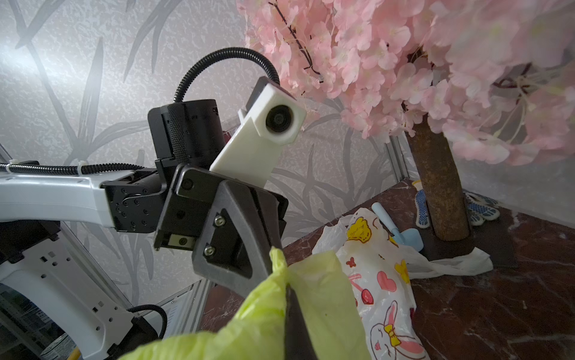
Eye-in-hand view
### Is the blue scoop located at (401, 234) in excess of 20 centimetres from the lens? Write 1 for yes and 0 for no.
1

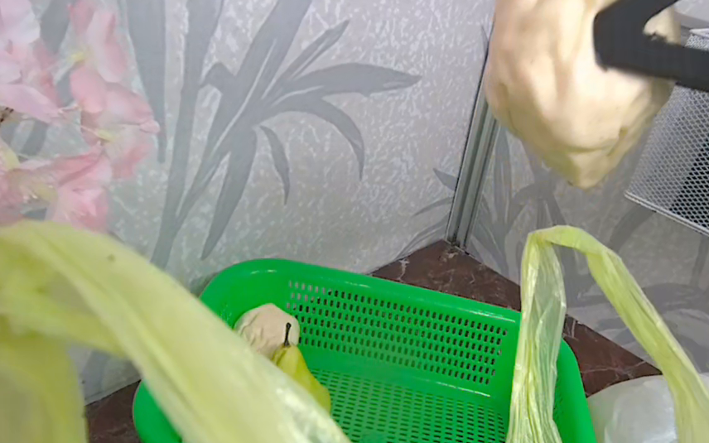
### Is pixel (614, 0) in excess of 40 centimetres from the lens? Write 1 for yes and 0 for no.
0

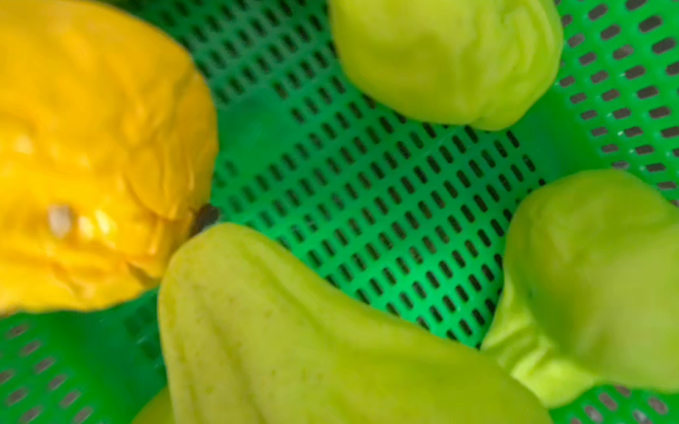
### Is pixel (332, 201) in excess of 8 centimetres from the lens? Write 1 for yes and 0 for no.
1

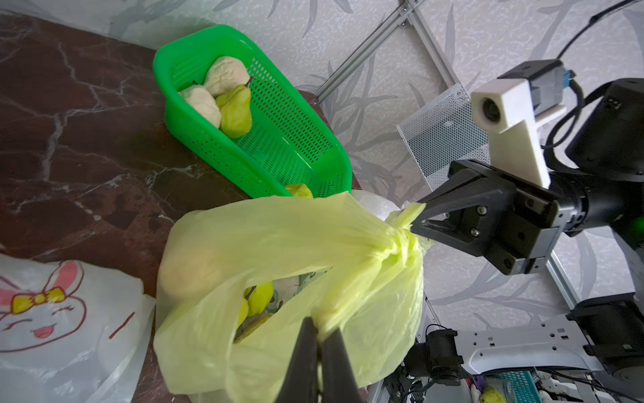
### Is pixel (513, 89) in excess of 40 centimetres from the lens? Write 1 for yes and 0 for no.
0

